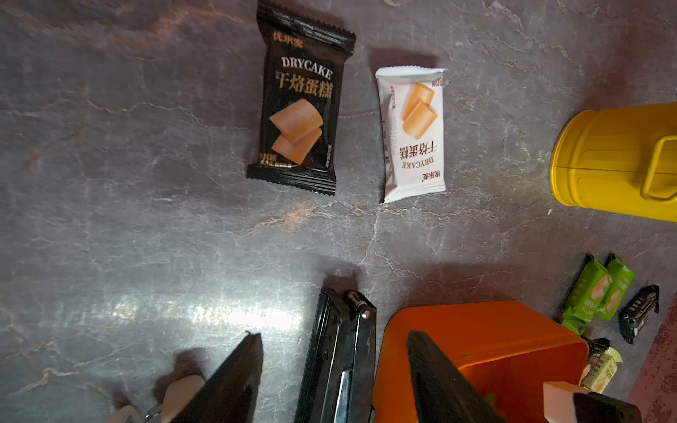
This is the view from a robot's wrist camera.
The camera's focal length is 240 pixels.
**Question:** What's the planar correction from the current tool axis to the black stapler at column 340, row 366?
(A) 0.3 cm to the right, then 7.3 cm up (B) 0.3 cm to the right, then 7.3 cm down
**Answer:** B

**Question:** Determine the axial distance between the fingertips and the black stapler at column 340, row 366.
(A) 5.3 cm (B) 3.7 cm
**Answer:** B

